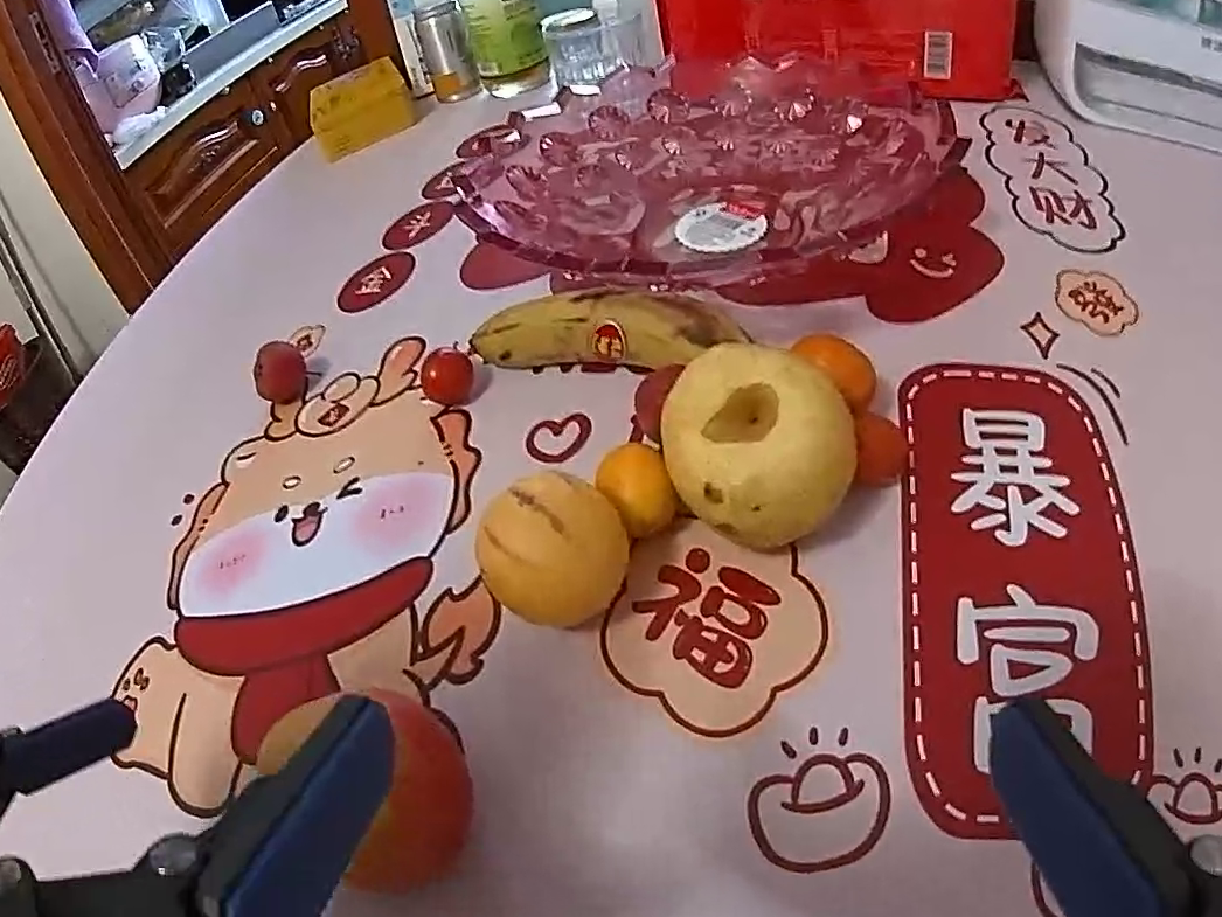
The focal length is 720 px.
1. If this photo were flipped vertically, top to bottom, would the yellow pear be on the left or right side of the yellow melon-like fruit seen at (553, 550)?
right
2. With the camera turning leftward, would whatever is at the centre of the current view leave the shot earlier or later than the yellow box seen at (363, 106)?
earlier
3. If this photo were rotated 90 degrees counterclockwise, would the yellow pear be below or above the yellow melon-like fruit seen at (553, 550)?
above
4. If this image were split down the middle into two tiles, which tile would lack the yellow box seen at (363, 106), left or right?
right
